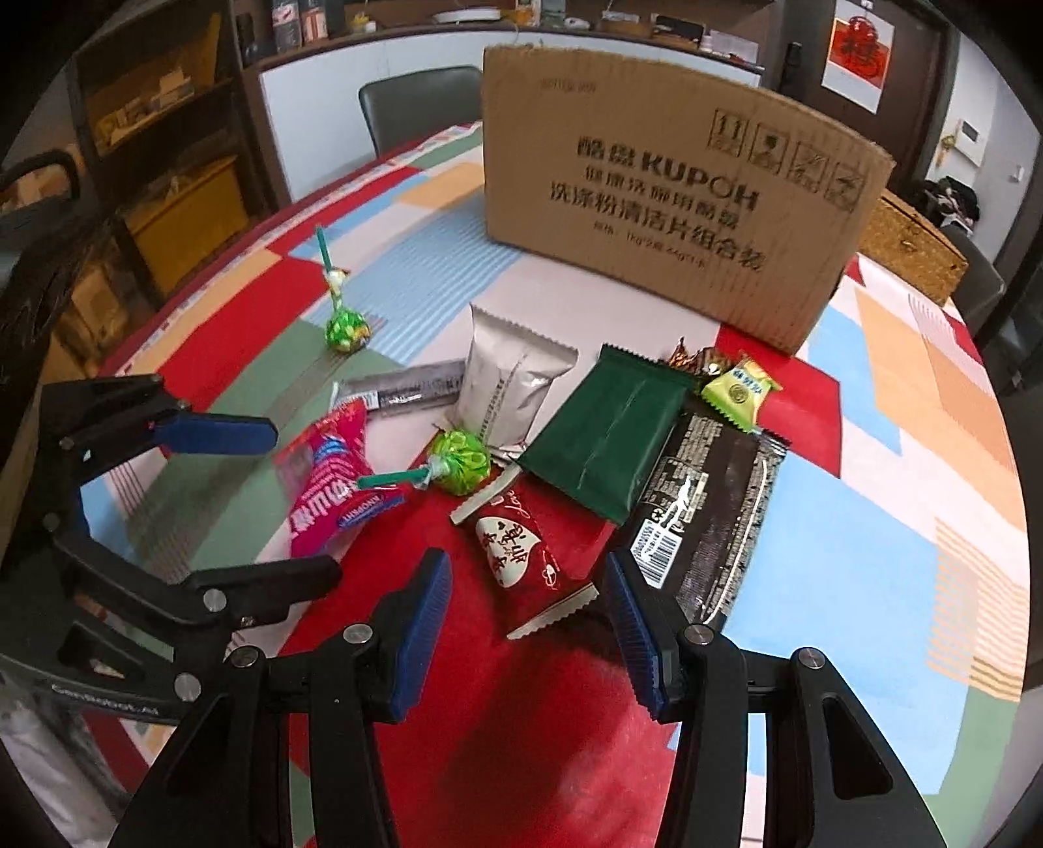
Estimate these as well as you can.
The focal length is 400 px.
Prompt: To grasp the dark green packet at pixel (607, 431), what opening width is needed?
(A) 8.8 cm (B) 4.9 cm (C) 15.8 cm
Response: B

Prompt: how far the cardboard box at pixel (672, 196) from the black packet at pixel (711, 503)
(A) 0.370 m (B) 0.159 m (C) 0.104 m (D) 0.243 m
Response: B

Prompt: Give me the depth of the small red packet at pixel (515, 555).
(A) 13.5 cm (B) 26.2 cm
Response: A

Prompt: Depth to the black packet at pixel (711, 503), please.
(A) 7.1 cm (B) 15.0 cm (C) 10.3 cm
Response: B

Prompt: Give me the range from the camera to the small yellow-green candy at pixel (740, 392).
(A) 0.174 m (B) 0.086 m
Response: A

